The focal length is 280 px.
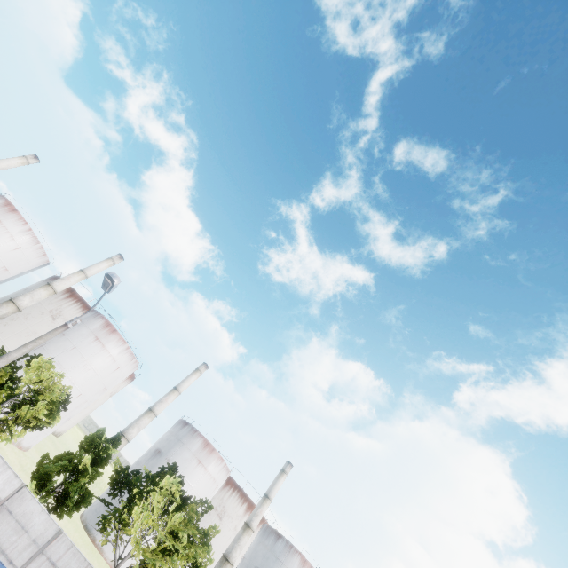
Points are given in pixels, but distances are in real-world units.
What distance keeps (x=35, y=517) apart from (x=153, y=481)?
23.4 feet

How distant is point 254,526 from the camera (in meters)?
45.2

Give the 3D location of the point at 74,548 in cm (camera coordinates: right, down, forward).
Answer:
(-1077, 1366, 1464)

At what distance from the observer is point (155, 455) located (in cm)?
4447

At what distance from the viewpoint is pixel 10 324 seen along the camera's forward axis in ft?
228

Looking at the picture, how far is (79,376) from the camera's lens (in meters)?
41.7

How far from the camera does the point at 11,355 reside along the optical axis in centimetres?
915

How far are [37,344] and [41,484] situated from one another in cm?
1539

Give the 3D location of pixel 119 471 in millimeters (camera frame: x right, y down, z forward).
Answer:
(-12074, 13766, 20828)

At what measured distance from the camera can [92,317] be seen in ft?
152

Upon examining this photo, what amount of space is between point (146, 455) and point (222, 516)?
4378cm

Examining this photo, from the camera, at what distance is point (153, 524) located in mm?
19047

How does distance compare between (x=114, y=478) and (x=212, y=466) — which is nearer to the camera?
(x=114, y=478)

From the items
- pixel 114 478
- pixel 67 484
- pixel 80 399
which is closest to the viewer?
pixel 67 484

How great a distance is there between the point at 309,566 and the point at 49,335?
58.6 m

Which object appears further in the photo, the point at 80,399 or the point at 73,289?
the point at 73,289

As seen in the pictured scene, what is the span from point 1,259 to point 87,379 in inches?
924

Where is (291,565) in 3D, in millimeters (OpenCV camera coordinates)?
(1212, 45269, 45625)

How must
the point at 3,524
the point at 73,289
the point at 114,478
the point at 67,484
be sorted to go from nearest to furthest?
1. the point at 3,524
2. the point at 67,484
3. the point at 114,478
4. the point at 73,289

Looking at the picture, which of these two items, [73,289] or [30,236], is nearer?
[30,236]

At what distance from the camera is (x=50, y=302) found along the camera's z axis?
247 feet

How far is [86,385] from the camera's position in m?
42.5

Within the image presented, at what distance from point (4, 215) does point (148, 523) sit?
5060 centimetres
